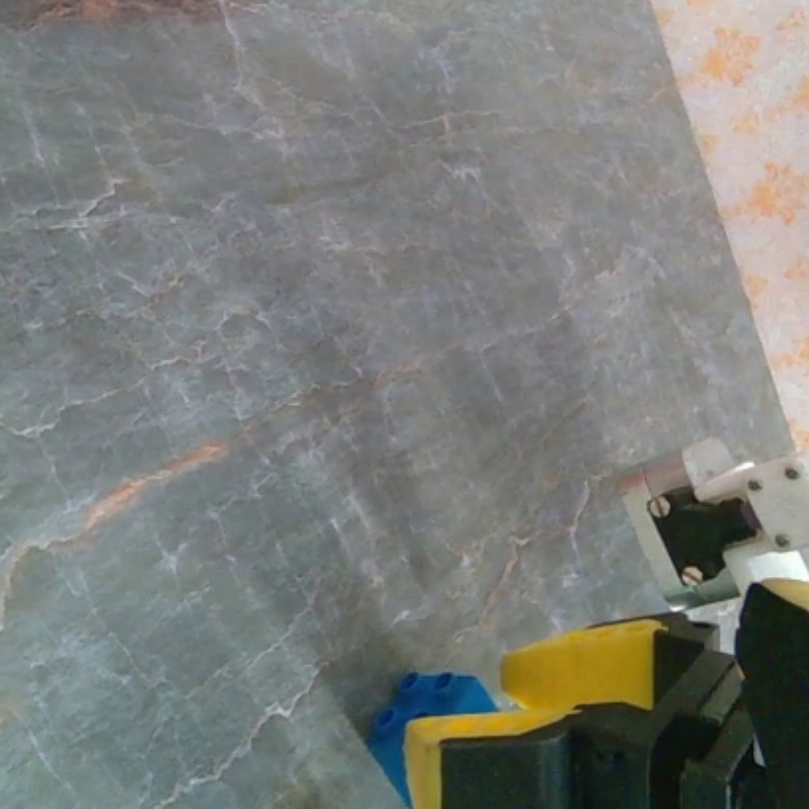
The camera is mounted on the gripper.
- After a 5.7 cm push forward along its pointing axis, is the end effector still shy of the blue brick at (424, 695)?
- Yes
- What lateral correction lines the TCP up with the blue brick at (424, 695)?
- Just about 2.5 cm right.
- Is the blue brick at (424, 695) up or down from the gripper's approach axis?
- Go down.
